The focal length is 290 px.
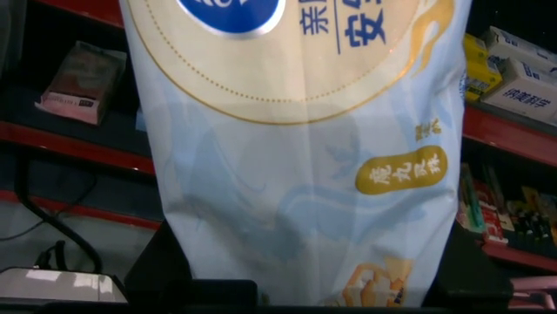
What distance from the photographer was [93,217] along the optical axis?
0.96 meters

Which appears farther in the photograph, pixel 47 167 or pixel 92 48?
pixel 47 167

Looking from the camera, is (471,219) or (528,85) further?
(471,219)

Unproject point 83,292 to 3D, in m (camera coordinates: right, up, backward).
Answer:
(-0.476, -0.332, -0.707)

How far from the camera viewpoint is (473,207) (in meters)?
0.82

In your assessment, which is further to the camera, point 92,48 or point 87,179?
point 87,179

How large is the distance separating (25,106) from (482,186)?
1230 millimetres

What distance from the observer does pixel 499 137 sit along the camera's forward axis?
0.41 metres

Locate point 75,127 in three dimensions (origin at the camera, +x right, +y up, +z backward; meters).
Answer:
(-0.455, 0.069, -0.647)

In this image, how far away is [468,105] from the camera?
0.39 metres

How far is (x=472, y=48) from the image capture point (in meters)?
0.38

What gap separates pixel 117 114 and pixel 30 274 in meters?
0.46

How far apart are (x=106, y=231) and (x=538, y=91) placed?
3.856ft

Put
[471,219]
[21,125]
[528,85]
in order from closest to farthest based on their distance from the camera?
[528,85] → [21,125] → [471,219]

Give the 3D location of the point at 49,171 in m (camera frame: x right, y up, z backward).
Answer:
(-0.747, -0.043, -0.941)

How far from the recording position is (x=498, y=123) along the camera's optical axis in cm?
39.8

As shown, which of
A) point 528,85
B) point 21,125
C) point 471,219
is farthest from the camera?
point 471,219

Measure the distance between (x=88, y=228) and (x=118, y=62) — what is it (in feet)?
1.98

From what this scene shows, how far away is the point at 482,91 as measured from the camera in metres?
0.38

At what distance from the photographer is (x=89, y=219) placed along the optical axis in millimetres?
994

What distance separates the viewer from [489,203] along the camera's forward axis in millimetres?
845

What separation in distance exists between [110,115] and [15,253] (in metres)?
0.65

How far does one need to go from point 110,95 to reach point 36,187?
50.2 centimetres
